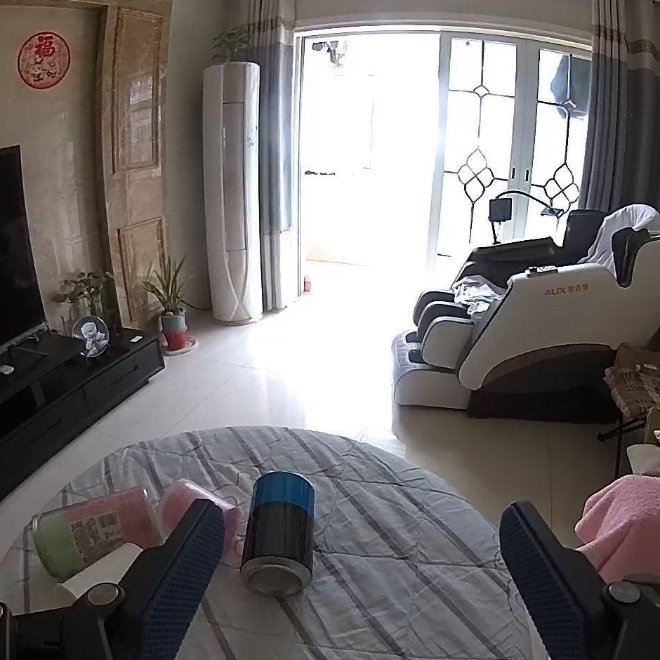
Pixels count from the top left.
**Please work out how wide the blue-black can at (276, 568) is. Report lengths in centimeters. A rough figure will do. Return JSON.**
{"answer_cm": 6}

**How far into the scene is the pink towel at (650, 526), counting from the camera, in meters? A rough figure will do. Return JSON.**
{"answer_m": 0.63}

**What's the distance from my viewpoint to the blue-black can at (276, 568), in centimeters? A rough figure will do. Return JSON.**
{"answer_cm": 34}

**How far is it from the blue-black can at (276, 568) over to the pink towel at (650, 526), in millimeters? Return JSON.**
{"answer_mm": 674}

